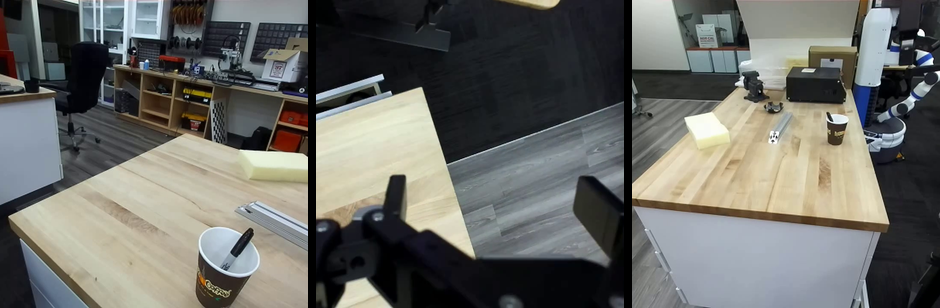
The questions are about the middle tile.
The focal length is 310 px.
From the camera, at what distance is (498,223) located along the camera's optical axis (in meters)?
1.652

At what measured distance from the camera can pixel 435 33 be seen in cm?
133.5

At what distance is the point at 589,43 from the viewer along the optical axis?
5.350 feet

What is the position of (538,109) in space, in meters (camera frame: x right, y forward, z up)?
(0.333, 1.606, 0.217)

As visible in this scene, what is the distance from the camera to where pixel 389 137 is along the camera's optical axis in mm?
527

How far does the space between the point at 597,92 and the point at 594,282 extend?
5.743 feet

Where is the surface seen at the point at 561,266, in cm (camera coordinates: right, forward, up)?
(2.7, 9.7, -3.3)

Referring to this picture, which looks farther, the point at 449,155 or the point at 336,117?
the point at 449,155

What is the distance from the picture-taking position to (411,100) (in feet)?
1.732

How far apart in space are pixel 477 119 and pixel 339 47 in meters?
0.696

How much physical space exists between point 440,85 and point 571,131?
727mm

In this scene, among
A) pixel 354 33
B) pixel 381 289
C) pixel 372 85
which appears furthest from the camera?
pixel 354 33

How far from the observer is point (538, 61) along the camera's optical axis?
1562 millimetres

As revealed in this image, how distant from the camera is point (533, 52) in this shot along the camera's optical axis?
5.069ft

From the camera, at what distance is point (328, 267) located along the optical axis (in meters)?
0.091

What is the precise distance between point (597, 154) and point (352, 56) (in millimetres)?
1324

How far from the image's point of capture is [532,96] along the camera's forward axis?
158.3 cm

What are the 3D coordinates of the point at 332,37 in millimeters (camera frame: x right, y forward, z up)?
(-576, 1257, 489)

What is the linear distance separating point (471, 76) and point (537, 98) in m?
0.350

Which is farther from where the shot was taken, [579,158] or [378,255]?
[579,158]

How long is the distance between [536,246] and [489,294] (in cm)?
176.8

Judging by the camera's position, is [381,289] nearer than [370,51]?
Yes

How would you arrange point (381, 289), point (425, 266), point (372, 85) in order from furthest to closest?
point (372, 85) > point (381, 289) > point (425, 266)
